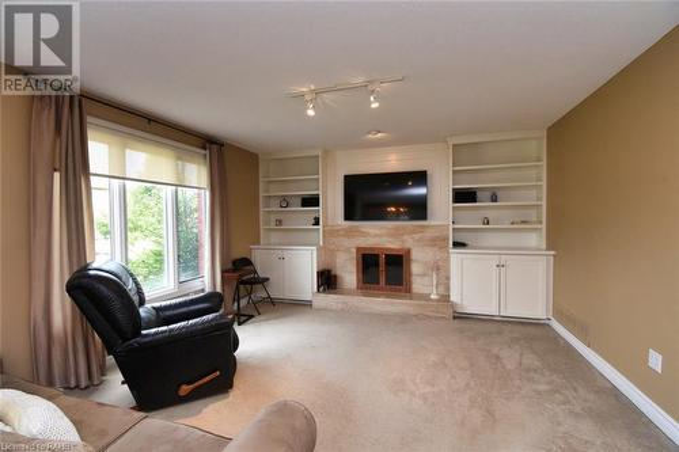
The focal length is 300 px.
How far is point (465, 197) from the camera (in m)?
4.242
